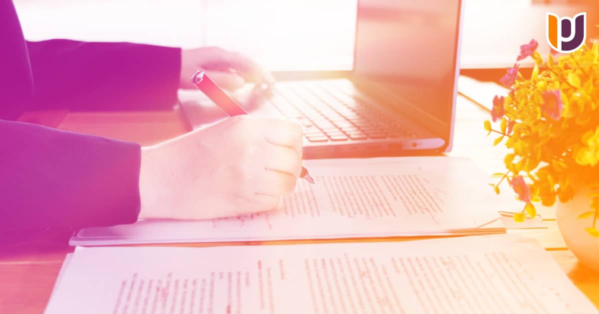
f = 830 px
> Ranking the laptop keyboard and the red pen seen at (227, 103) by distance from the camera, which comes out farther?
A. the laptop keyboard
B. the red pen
A
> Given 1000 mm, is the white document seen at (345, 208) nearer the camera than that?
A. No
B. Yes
B
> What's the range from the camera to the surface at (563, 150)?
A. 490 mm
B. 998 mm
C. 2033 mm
A
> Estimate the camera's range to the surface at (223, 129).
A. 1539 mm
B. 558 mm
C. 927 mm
B
